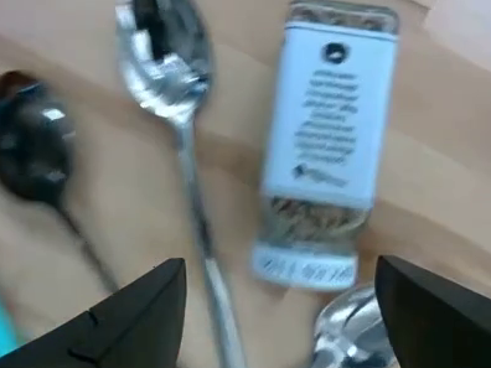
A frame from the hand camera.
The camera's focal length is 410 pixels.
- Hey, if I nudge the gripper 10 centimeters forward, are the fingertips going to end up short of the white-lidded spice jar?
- no
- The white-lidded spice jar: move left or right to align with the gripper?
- left
